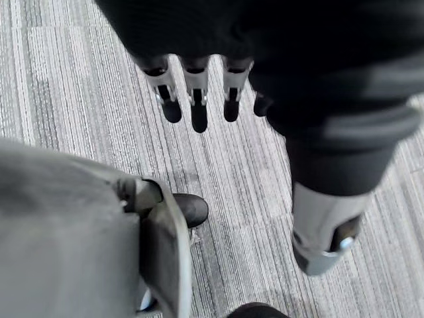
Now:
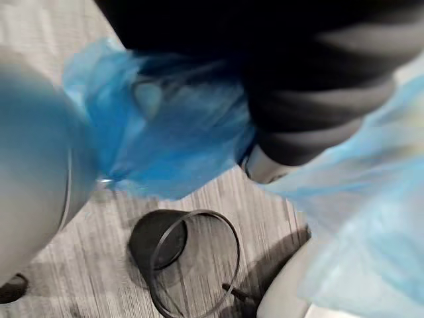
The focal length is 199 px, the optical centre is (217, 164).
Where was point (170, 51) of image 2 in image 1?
moved
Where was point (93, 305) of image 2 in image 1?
out of view
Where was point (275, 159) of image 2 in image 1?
on the gripper
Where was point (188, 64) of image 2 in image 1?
moved
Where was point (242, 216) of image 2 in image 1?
[379, 293]
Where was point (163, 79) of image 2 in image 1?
moved
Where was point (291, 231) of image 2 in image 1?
out of view
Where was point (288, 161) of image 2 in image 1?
on the gripper
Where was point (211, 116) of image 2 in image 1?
out of view
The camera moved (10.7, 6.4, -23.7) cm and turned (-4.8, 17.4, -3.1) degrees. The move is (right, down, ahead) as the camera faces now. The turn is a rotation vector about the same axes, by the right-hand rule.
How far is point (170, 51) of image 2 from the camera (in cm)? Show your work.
In image 1: it moved, so can't triangulate
Depth by eye: about 7.2 cm
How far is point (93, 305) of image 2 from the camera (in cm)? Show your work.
In image 1: out of view, so can't triangulate
Depth by eye: about 51.0 cm
